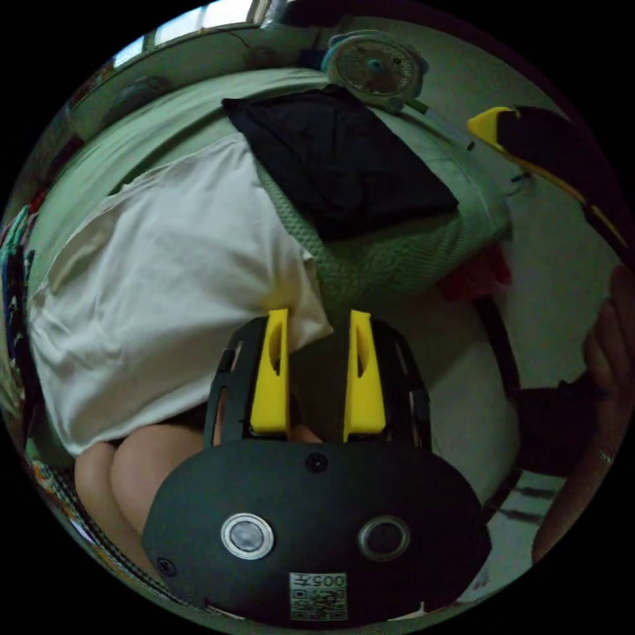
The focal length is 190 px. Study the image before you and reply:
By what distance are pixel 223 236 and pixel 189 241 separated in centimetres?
3.1

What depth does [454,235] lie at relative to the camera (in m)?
0.221

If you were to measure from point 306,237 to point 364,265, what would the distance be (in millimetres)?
60

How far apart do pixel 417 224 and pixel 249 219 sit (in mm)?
184

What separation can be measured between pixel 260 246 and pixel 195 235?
0.196ft

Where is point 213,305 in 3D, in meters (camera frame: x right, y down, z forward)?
(-0.078, -0.013, 0.122)

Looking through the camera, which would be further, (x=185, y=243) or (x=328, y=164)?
(x=328, y=164)

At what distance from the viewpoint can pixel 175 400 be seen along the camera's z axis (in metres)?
0.112

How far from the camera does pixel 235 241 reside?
12.9 cm

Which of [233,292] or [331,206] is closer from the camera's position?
[233,292]

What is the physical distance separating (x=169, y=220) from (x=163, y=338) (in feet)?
0.351

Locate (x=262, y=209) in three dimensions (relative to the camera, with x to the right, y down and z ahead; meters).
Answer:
(-0.050, -0.098, 0.138)

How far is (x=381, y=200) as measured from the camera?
16.3 centimetres

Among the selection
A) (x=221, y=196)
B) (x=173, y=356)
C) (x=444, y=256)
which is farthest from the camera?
(x=444, y=256)

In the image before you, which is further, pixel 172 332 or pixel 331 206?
pixel 331 206

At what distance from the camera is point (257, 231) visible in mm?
133

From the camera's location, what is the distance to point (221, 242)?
12.6cm

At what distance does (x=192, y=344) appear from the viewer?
117 mm

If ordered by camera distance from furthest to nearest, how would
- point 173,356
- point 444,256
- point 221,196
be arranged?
point 444,256 → point 221,196 → point 173,356

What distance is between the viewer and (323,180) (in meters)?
0.147

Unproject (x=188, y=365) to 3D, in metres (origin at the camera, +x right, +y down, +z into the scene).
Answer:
(-0.101, 0.032, 0.118)

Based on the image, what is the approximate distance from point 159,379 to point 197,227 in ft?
0.418

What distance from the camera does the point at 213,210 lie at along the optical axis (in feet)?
0.425
